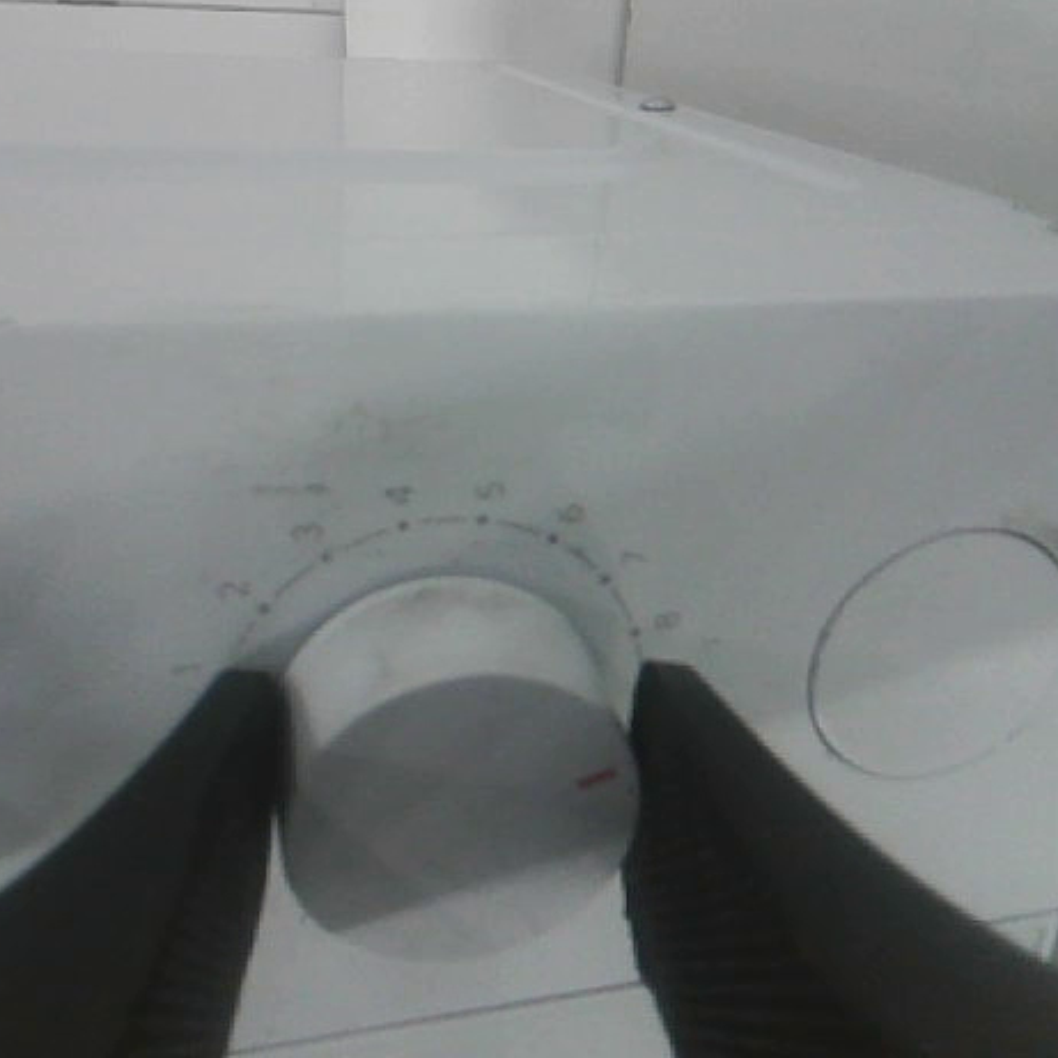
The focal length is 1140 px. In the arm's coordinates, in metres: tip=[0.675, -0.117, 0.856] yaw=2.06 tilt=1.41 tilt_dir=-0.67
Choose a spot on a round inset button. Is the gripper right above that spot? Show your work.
Round inset button: at (946, 657)
Where the gripper would land: (443, 760)
Gap right in the picture ~ -0.009 m, ignoring height (the point only appears right of the landing spot because of the viewpoint)
Gap up in the picture ~ -0.010 m, ignoring height (the point only appears above the landing spot because of the viewpoint)
Picture right, in the arm's axes = (cos(yaw), sin(yaw)) = (cos(2.06), sin(2.06)) = (-0.470, 0.883)
Picture up, in the arm's axes = (-sin(yaw), cos(yaw)) = (-0.883, -0.470)
Move = gap right * picture right + gap up * picture up = -0.009 * (-0.470, 0.883) + (-0.010) * (-0.883, -0.470) = (0.013, -0.003) m
New position = tip + move = (0.675, -0.117) + (0.013, -0.003) = (0.688, -0.120) m
Length of the move = sqrt(0.013**2 + (-0.003)**2) = 0.013 m
Lined up (within 0.02 m)? 0.013 < 0.02, so yes
